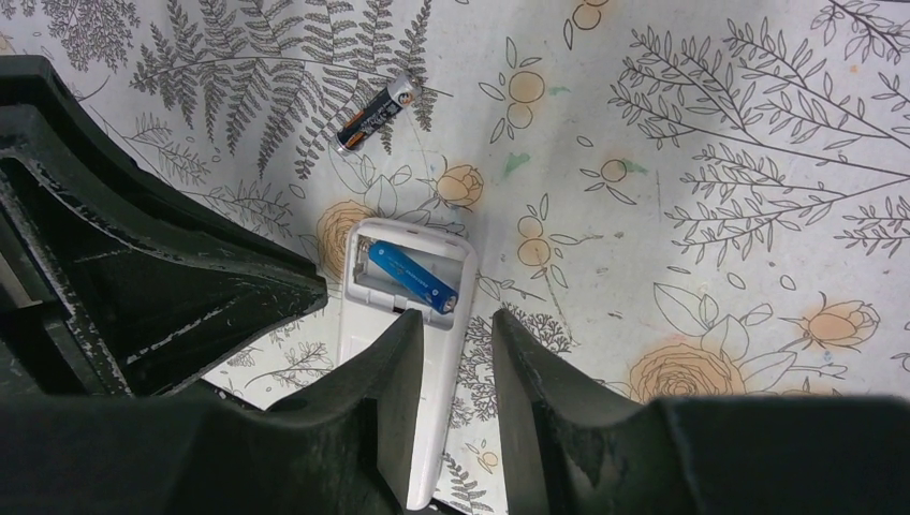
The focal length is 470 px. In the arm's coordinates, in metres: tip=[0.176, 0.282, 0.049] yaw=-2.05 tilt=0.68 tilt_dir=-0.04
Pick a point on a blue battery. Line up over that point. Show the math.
Blue battery: pixel (425, 284)
Spot straight below the gripper: (494, 280)
Offset right in the image ~ -0.021 m
Offset up in the image ~ 0.003 m
Image right, in the arm's axes = (cos(yaw), sin(yaw)) = (cos(-2.05), sin(-2.05)) = (-0.461, -0.887)
Image up, in the arm's axes = (-sin(yaw), cos(yaw)) = (0.887, -0.461)
Move = offset right * image right + offset up * image up = -0.021 * (-0.461, -0.887) + 0.003 * (0.887, -0.461) = (0.012, 0.017) m
New position = tip + move = (0.176, 0.282) + (0.012, 0.017) = (0.188, 0.299) m
Length of the move = sqrt(0.012**2 + 0.017**2) = 0.021 m
Already lined up (within 0.02 m)? 0.021 >= 0.02, so no
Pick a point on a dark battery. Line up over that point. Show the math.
Dark battery: pixel (396, 97)
Spot straight below the gripper: (494, 280)
Offset right in the image ~ -0.035 m
Offset up in the image ~ 0.071 m
Image right, in the arm's axes = (cos(yaw), sin(yaw)) = (cos(-2.05), sin(-2.05)) = (-0.461, -0.887)
Image up, in the arm's axes = (-sin(yaw), cos(yaw)) = (0.887, -0.461)
Move = offset right * image right + offset up * image up = -0.035 * (-0.461, -0.887) + 0.071 * (0.887, -0.461) = (0.079, -0.002) m
New position = tip + move = (0.176, 0.282) + (0.079, -0.002) = (0.255, 0.280) m
Length of the move = sqrt(0.079**2 + (-0.002)**2) = 0.079 m
Already lined up (within 0.02 m)? 0.079 >= 0.02, so no
